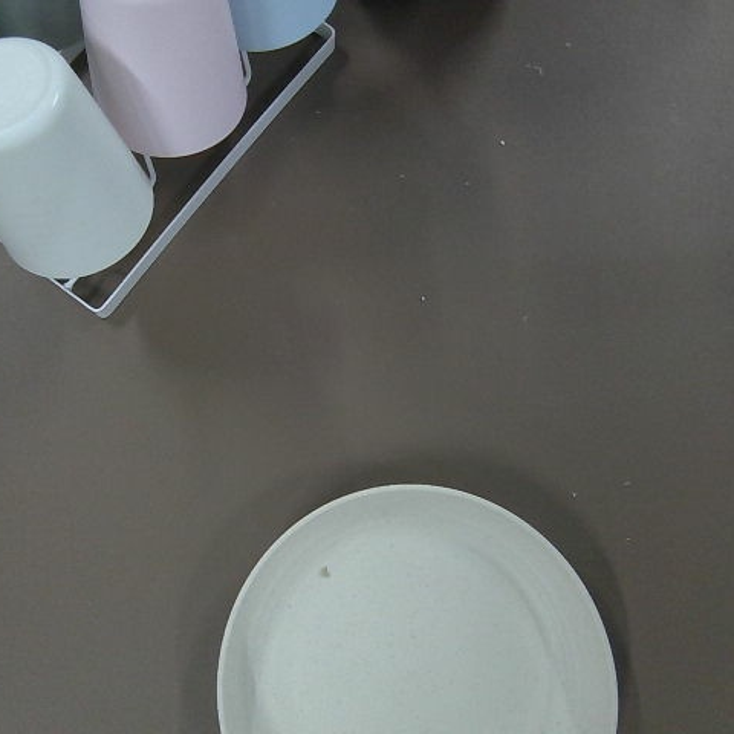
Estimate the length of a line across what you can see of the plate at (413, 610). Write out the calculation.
Real size ~ 18.7 cm
Edges: (233, 609), (595, 609)
Size in pixels = 595 - 233 = 362 px
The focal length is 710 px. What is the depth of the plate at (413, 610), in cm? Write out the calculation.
Distance = focal length * real size / size in pixels = 710 * 18.7 / 362 = 36.7 cm
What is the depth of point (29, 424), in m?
0.41
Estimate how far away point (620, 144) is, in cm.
43.5
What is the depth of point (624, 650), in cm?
38.1
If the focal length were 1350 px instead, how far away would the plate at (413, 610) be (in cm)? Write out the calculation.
Distance = focal length * real size / size in pixels = 1350 * 18.7 / 362 = 69.7 cm
